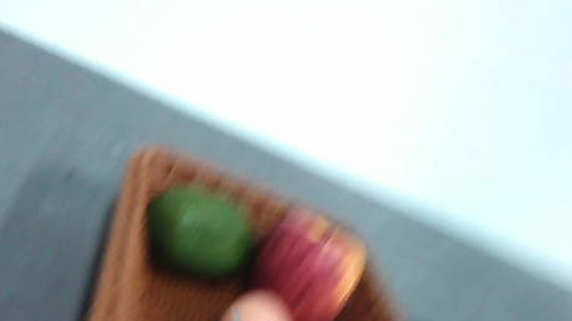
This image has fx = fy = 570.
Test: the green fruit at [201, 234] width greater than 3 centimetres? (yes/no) yes
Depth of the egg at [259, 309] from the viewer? I'd say 33.9 centimetres.
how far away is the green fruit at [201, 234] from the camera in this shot Depth: 36.7 centimetres.
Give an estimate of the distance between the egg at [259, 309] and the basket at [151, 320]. Best guess: 6.5 centimetres.
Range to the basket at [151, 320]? It's roughly 34.0 centimetres from the lens.
